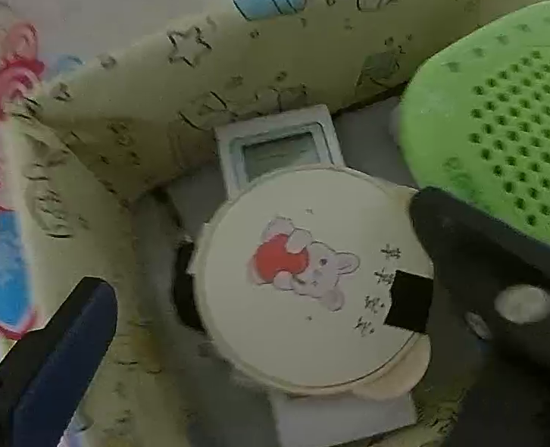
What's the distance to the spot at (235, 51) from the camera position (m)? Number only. 0.14
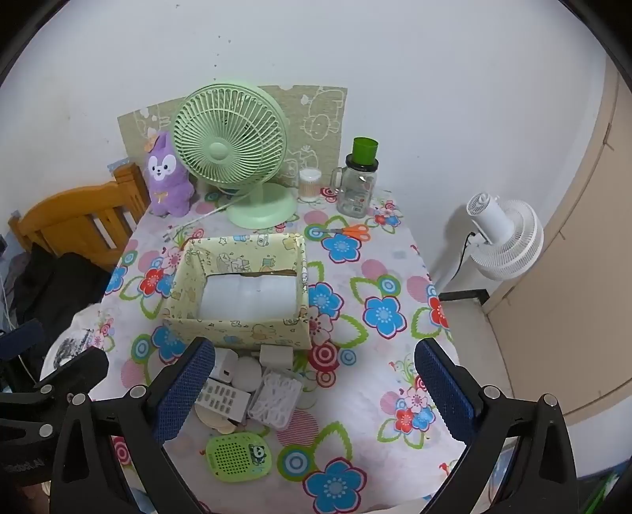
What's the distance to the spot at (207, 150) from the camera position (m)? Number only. 0.34
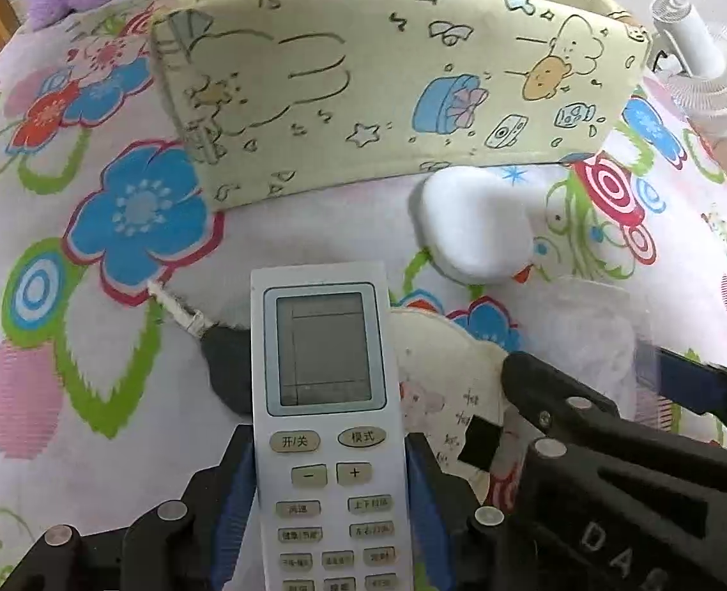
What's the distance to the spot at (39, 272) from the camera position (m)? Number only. 0.14
